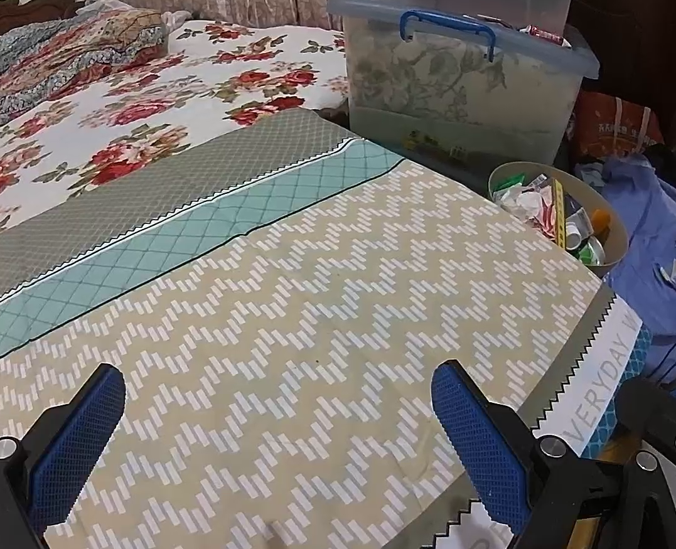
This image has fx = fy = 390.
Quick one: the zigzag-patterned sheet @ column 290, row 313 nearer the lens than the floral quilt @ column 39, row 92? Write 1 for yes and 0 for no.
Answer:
1
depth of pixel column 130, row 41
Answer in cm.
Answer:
~109.2 centimeters
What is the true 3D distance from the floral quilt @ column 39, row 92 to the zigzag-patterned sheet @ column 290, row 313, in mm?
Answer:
~1339 millimeters
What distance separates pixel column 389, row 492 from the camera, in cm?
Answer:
~19.9 centimeters
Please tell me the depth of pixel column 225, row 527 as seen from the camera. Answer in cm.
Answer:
~17.6 centimeters
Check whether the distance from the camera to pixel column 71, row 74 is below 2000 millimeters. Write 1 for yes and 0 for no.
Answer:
1
